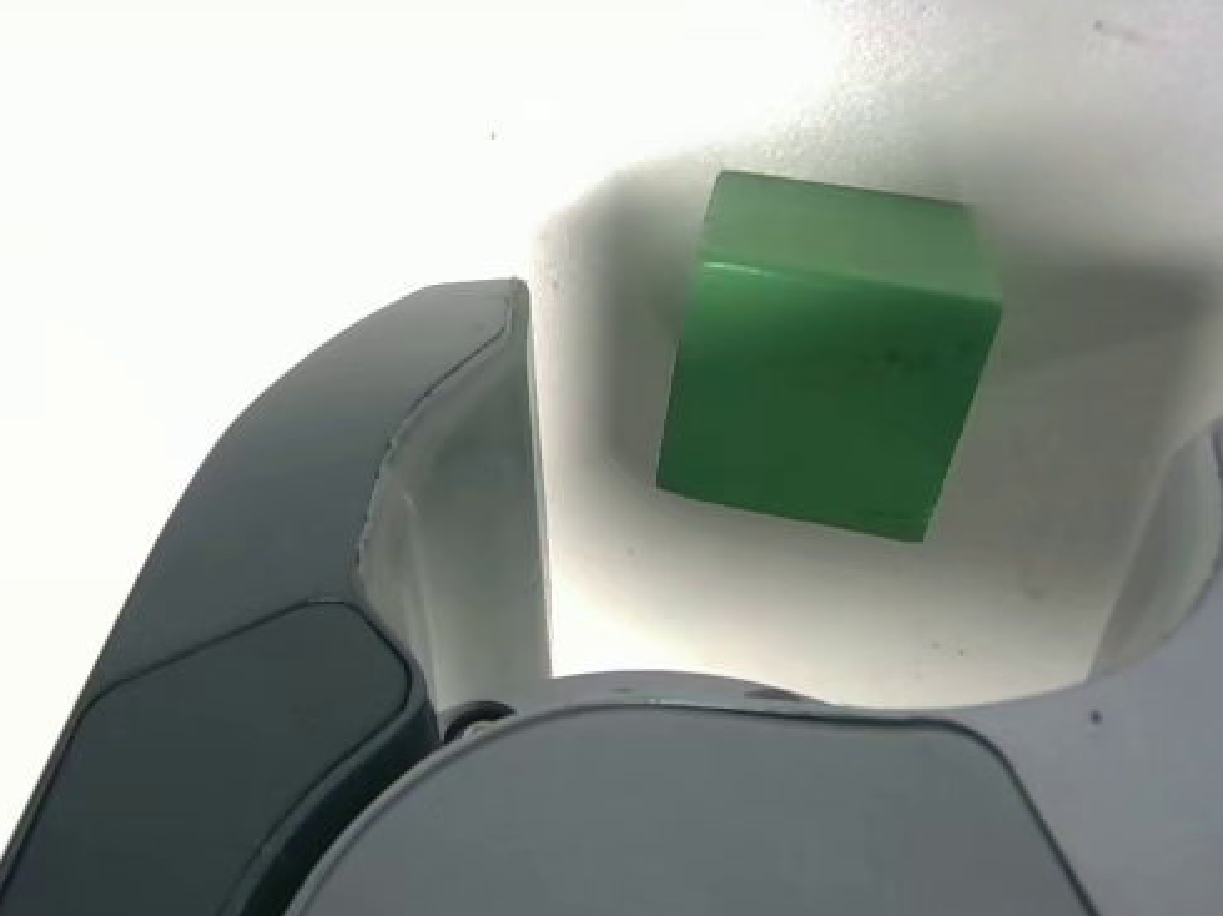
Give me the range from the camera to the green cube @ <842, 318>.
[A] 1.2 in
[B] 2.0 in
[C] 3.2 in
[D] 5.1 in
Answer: [D]
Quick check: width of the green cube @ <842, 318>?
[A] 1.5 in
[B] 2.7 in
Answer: [A]
